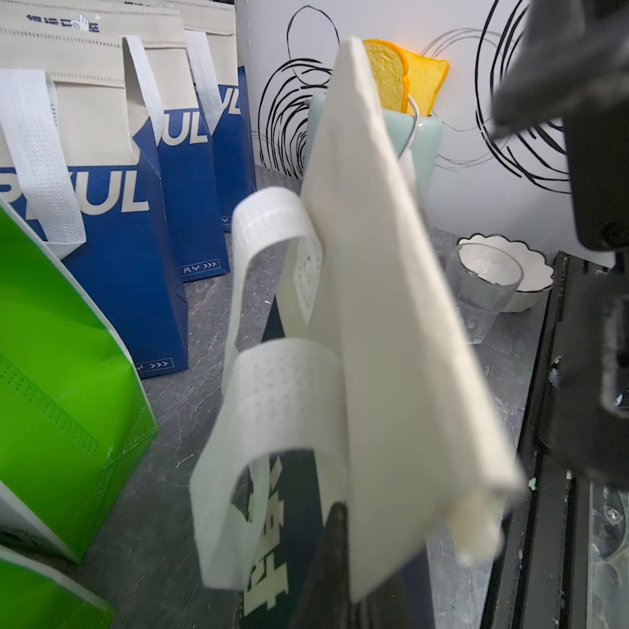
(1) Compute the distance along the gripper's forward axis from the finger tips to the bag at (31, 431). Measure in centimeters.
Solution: Moving straight along its axis, the tool tip reaches the level of the bag at (31, 431) after 7.8 cm.
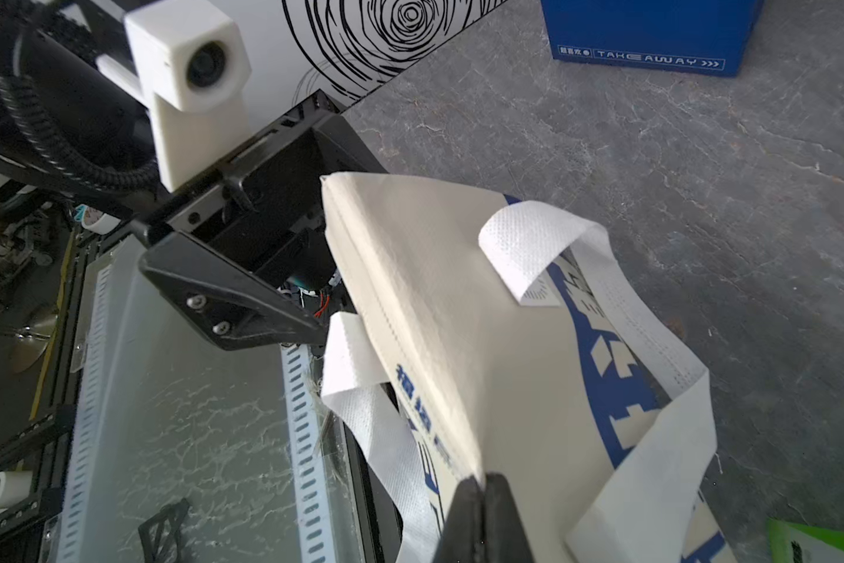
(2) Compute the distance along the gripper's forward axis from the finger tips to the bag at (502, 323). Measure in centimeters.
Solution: Moving straight along its axis, the tool tip reaches the level of the bag at (502, 323) after 4.0 cm.
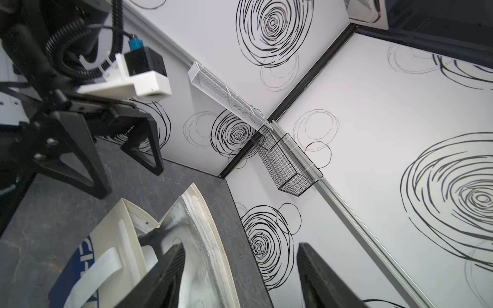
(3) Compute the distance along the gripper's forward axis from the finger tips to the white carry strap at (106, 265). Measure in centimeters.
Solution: Moving straight along its axis, the tool tip reaches the level of the white carry strap at (106, 265) after 6.2 cm.
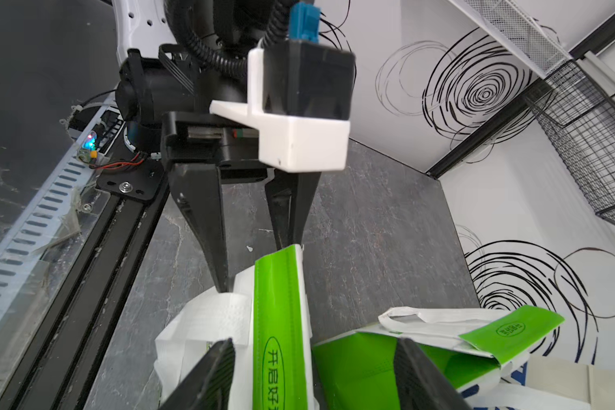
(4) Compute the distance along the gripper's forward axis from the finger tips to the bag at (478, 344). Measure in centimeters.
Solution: Moving straight along its axis, the tool tip reaches the level of the bag at (478, 344) after 7.5 cm.
